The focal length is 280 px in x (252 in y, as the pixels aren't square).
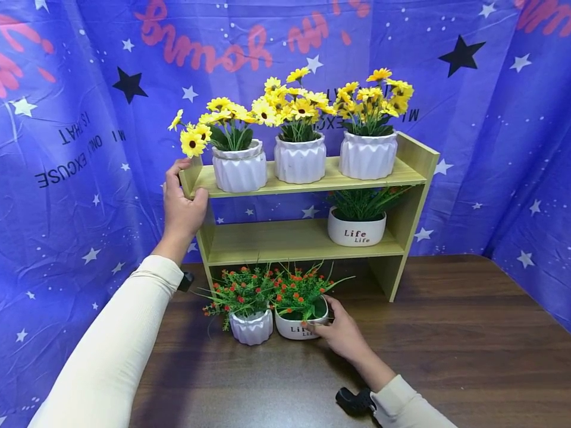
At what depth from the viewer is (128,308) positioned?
306 mm

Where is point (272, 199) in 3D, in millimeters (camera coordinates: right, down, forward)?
(-31, -39, 666)

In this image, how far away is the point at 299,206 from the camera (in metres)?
0.686

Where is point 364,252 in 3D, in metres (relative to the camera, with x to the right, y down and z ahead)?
(0.159, 0.086, 0.582)

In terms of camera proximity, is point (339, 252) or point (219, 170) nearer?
point (219, 170)

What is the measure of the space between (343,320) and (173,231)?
1.177 feet

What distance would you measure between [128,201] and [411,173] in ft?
2.095

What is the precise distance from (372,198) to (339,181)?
0.328 feet

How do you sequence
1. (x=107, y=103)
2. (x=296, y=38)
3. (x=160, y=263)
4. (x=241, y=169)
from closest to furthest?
(x=160, y=263)
(x=241, y=169)
(x=296, y=38)
(x=107, y=103)

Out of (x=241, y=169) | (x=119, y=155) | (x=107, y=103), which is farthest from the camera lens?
(x=119, y=155)

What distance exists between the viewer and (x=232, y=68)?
0.492 m

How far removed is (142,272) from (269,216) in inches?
15.09

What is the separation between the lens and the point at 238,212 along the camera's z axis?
683 millimetres

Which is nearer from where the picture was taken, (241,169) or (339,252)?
(241,169)

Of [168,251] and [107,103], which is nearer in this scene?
[168,251]

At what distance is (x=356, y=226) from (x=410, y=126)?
262 millimetres

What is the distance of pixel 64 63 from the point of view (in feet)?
1.405

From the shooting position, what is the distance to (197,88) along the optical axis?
50.2cm

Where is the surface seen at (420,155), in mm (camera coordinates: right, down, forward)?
(226, -111, 496)

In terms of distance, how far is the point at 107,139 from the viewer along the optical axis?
57.3 centimetres

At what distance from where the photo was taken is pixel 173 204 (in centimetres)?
42.1

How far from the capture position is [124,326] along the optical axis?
11.53 inches

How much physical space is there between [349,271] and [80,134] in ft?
2.297
